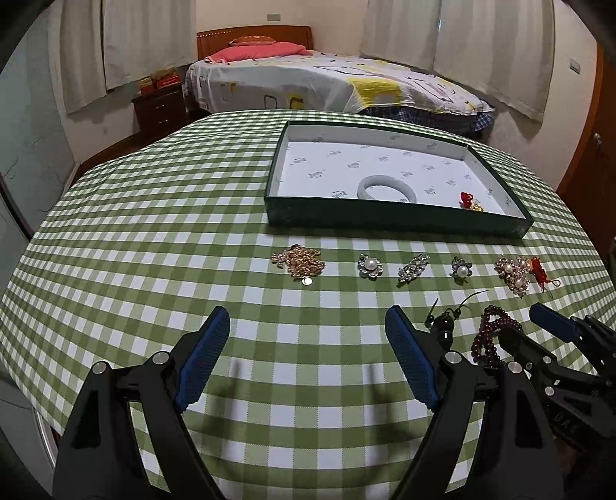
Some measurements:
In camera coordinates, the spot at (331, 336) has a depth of 15.5 cm.
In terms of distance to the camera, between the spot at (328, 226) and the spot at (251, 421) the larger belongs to the spot at (328, 226).
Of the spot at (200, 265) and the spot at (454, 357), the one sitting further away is the spot at (200, 265).
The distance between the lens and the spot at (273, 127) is 44.8 cm.
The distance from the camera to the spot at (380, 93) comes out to 56.9 cm.
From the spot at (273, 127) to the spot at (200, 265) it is 37.1 cm.
